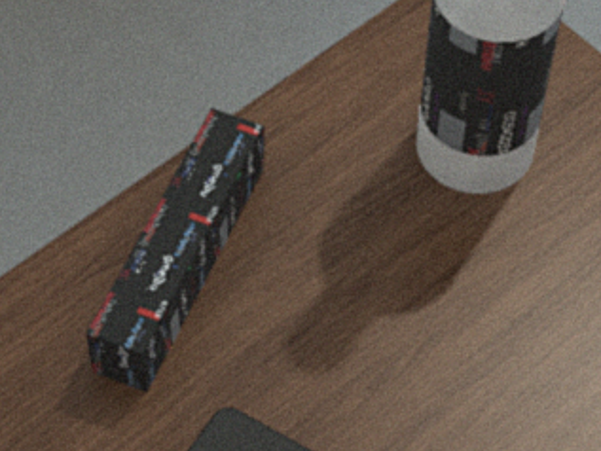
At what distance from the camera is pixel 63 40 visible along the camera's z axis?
223.5 cm

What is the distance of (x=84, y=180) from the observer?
6.960 ft

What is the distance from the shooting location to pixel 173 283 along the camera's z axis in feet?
3.548

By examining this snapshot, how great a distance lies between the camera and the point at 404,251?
115.2 cm

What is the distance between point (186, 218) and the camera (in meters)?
1.107

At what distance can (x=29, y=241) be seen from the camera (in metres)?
2.075
